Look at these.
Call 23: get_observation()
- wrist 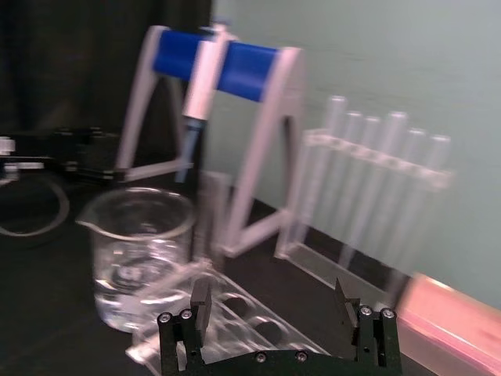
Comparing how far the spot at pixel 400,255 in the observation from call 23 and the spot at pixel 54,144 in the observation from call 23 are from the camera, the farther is the spot at pixel 400,255 in the observation from call 23.
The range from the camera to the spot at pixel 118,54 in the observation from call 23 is 31.8 inches.
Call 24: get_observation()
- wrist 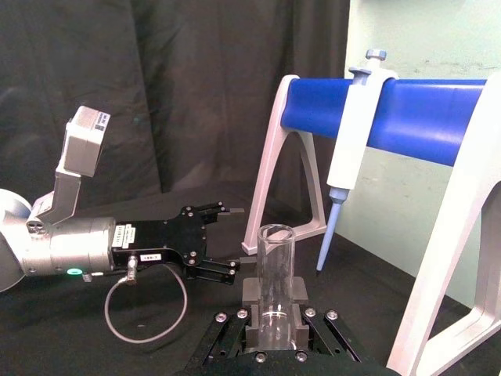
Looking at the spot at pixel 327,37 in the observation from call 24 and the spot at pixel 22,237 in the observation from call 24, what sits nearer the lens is the spot at pixel 22,237 in the observation from call 24.
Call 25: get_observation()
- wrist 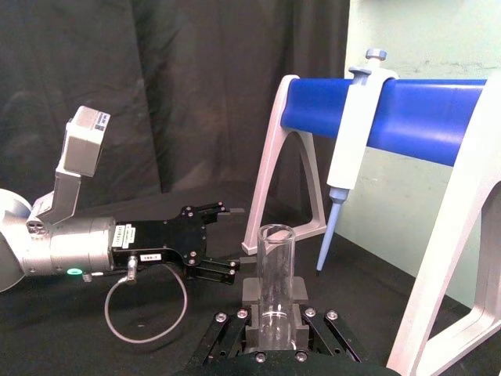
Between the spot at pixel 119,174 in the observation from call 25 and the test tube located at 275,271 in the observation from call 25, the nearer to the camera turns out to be the test tube located at 275,271 in the observation from call 25.
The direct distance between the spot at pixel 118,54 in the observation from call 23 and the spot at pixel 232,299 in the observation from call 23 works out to 28.9 inches.
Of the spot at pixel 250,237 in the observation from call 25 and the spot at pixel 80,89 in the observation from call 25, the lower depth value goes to the spot at pixel 250,237 in the observation from call 25.
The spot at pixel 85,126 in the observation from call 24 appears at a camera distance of 9.0 inches.
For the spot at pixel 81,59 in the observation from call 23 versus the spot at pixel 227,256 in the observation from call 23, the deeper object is the spot at pixel 81,59 in the observation from call 23.
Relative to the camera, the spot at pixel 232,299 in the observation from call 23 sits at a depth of 14.3 inches.
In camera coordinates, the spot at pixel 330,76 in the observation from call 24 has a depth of 31.8 inches.
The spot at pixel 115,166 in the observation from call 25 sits 27.7 inches from the camera.
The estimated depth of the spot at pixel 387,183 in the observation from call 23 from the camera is 28.8 inches.
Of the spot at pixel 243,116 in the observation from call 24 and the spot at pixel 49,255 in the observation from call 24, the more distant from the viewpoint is the spot at pixel 243,116 in the observation from call 24.
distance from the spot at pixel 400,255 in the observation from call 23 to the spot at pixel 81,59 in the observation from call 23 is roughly 36.7 inches
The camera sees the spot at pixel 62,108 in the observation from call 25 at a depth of 24.7 inches.
